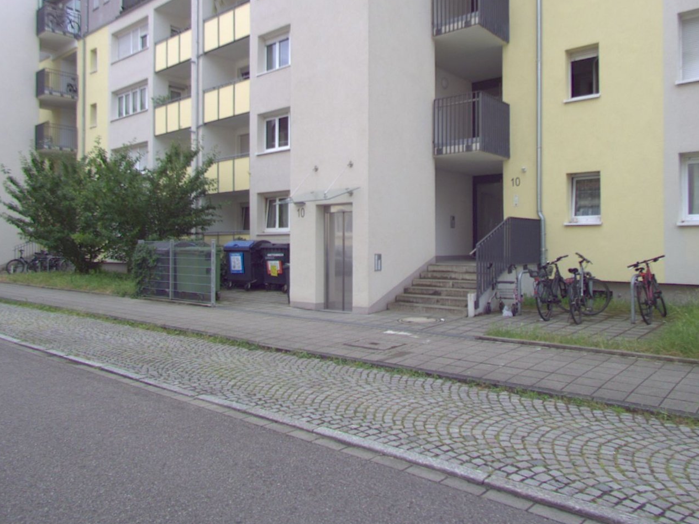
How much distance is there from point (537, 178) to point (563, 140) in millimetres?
991

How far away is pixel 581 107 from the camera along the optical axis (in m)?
12.1

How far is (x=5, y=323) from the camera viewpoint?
11.7 meters

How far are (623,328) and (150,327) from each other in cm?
830

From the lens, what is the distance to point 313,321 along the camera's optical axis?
1066cm

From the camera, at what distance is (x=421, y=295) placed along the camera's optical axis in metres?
11.7

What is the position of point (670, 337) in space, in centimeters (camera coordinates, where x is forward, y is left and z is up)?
(731, -424, -96)

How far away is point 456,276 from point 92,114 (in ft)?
78.0

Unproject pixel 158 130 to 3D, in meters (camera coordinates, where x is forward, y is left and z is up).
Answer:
(23.86, 8.33, 5.58)

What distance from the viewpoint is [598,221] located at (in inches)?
474

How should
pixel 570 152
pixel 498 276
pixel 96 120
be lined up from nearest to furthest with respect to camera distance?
pixel 498 276 < pixel 570 152 < pixel 96 120

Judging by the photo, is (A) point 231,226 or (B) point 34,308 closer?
(B) point 34,308

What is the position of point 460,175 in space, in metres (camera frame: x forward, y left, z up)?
(15.91, -3.21, 2.45)

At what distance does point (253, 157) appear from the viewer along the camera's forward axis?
63.9ft

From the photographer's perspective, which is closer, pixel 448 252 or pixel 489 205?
pixel 448 252

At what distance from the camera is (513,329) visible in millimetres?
8986

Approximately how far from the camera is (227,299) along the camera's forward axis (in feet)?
47.5

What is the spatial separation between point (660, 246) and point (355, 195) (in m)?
6.29

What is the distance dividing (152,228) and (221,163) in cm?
392

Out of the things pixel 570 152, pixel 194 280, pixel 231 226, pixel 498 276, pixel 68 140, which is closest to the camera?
pixel 498 276

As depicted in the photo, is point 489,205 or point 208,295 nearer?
point 208,295

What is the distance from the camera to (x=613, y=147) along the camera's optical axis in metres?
11.7

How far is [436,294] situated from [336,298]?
217cm
